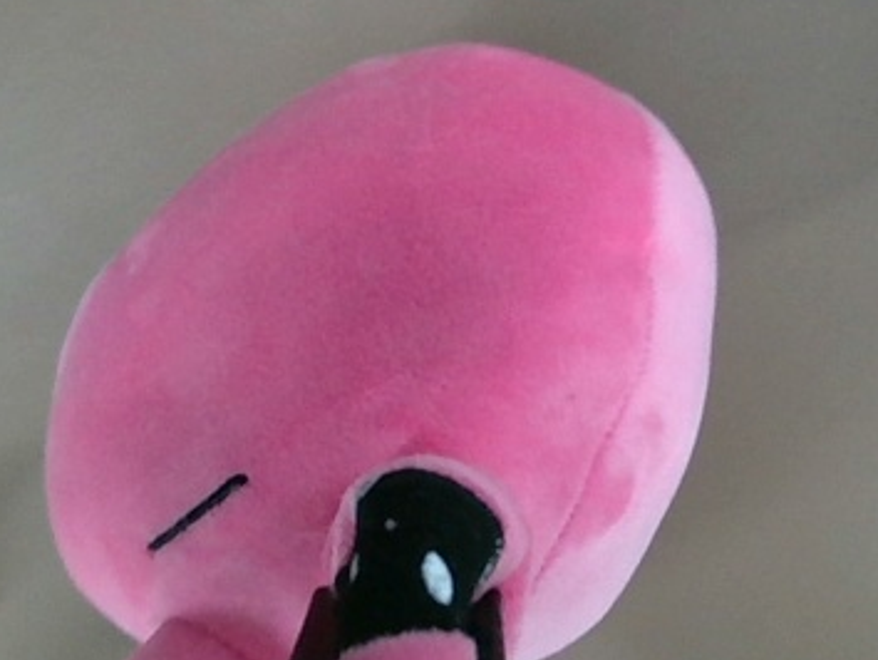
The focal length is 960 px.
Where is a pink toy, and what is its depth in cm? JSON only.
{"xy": [410, 323], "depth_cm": 16.1}
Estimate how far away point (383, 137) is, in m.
0.176
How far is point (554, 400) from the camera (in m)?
0.156
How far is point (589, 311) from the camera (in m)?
0.162
